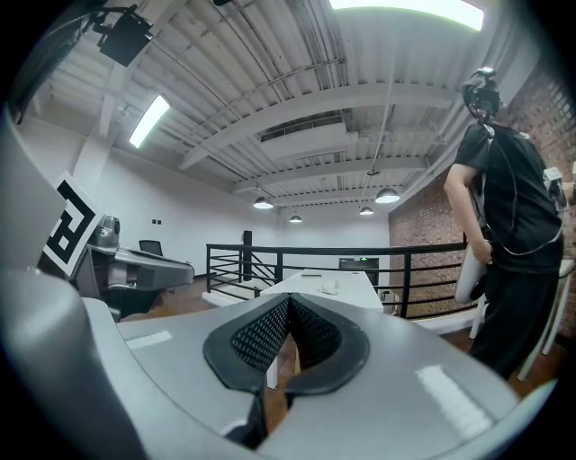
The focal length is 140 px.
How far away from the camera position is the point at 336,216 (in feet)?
19.570

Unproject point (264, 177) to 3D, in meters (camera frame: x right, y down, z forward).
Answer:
(-0.757, -1.447, 3.854)

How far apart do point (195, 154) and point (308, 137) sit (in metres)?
2.265

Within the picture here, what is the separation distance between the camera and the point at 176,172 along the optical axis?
2634 millimetres

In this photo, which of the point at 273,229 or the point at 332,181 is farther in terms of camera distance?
the point at 273,229

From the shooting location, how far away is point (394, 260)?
4.801 metres

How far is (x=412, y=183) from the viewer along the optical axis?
308.6cm

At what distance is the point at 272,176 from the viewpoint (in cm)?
374.3

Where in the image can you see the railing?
(247, 261)

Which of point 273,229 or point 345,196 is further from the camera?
point 273,229

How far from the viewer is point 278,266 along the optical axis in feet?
5.327

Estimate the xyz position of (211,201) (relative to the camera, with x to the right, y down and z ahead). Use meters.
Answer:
(-2.295, -0.716, 3.610)

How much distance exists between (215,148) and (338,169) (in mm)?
2713

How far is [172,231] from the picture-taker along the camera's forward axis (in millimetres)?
2573

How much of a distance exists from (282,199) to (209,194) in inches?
118.23

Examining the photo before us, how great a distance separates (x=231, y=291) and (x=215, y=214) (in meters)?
2.388

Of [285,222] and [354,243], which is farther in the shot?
[285,222]

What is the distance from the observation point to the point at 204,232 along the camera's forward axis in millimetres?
3408
